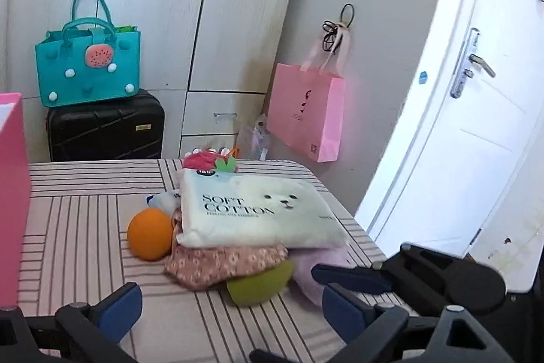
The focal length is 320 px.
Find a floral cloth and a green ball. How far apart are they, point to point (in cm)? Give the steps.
Floral cloth: pixel (220, 263), depth: about 22.5 cm
Green ball: pixel (258, 287), depth: about 23.2 cm
Gap in the image plane: about 3.4 cm
Depth gap = 23.2 - 22.5 = 0.7 cm
Straight-line distance = sqrt(gap in the image plane^2 + depth gap^2) = sqrt(3.4^2 + 0.7^2) = 3.5 cm
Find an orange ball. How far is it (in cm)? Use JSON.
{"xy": [151, 233], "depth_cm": 25.0}
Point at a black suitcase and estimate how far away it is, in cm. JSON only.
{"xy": [106, 130], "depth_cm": 83.8}
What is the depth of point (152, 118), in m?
0.89
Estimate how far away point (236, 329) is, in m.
0.23
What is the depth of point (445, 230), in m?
1.12
